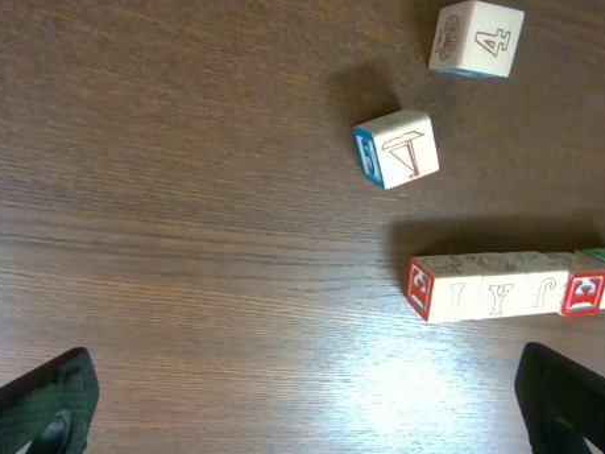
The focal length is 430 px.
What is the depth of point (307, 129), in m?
0.226
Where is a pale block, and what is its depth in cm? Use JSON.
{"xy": [480, 25], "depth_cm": 19.8}
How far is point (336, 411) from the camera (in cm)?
28.8
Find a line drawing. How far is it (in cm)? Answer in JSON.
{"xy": [401, 143], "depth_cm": 20.7}
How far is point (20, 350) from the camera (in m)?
0.226
